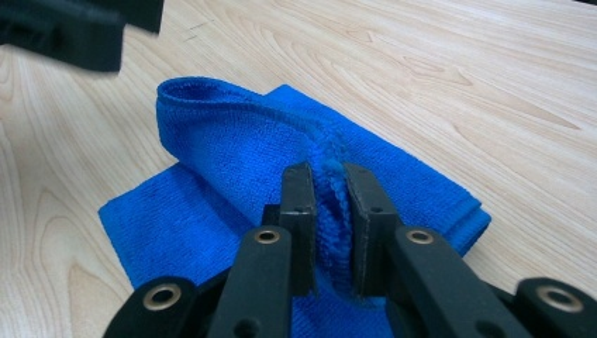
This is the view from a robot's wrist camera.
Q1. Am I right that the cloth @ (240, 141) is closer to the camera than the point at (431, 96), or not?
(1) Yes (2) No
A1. (1) Yes

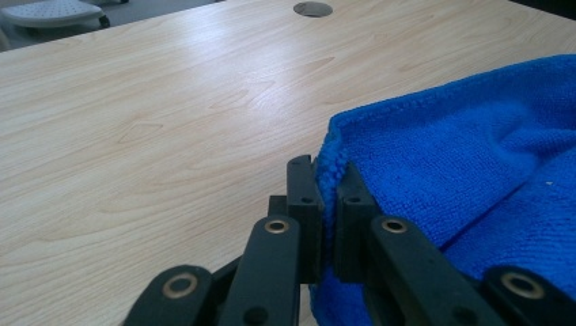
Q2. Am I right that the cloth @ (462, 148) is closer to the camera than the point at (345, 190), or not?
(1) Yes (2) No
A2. (2) No

